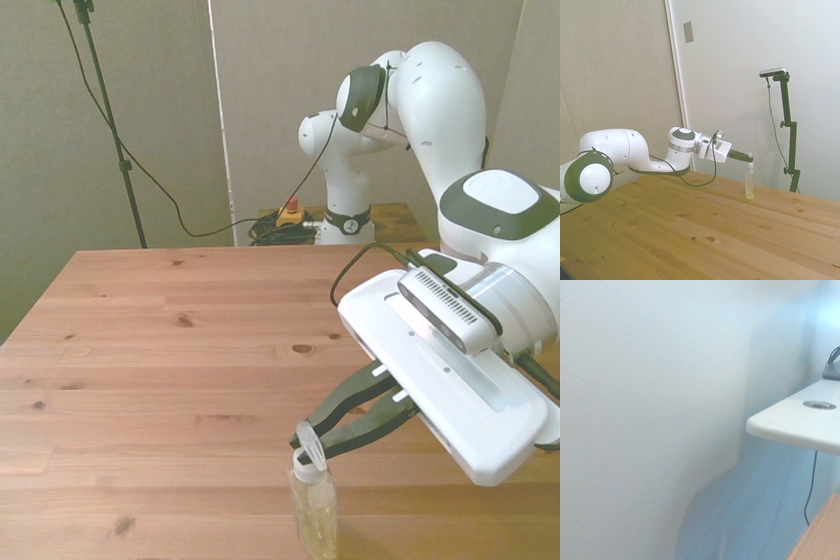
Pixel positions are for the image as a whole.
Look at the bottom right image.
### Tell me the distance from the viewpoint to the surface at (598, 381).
Approx. 64.9 centimeters

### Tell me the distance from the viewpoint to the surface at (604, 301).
Approx. 63.0 centimeters

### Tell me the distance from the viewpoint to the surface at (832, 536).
Approx. 55.6 centimeters

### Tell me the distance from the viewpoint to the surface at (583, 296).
Approx. 59.4 centimeters

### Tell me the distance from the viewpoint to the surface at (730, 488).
Approx. 112.0 centimeters

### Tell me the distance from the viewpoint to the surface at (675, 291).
Approx. 76.5 centimeters

